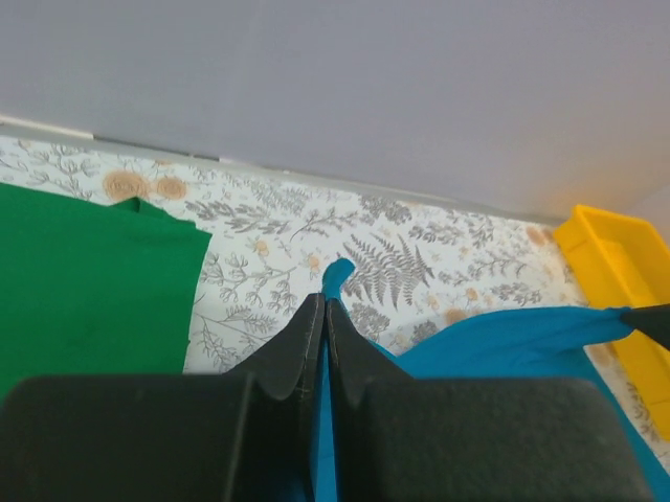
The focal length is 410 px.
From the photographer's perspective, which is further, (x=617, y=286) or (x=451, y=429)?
(x=617, y=286)

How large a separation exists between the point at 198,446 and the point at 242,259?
0.37 m

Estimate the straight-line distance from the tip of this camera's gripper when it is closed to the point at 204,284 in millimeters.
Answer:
241

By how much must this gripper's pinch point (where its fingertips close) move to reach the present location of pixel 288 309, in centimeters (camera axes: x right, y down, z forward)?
(-3.5, 3.4, 24.2)

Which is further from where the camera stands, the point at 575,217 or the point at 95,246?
the point at 575,217

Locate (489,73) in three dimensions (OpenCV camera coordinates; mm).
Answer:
(179, -199, 447)

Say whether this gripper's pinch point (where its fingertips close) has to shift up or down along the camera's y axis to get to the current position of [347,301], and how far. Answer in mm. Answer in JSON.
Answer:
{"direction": "down", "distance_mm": 31}

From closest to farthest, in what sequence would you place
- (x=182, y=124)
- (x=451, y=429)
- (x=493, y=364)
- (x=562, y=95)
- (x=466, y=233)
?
(x=451, y=429), (x=182, y=124), (x=493, y=364), (x=562, y=95), (x=466, y=233)

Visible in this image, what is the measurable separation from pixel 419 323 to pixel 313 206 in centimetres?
17.9

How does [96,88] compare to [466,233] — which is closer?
[96,88]

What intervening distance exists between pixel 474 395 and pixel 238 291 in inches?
14.08

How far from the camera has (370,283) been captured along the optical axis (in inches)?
17.92

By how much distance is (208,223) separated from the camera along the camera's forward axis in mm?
401

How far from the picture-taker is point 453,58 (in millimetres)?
420

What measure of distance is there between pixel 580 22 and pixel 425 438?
0.52 meters

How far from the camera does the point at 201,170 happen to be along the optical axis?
0.43 m

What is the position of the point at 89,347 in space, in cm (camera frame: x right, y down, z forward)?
(-16.3, 6.4, 28.0)

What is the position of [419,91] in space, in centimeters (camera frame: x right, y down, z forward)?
(10.2, -18.0, 45.0)

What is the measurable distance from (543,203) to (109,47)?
0.69m

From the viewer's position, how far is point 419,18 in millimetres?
376

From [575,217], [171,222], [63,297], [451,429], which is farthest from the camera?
[575,217]

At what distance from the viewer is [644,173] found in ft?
2.32

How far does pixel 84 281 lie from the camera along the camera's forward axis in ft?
0.99

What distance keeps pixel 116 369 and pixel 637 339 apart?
65.4 cm

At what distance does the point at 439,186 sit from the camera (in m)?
0.61

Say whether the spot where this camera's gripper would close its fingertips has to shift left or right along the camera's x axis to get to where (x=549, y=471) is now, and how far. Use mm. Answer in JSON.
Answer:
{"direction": "right", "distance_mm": 17}

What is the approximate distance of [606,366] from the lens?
0.58 metres
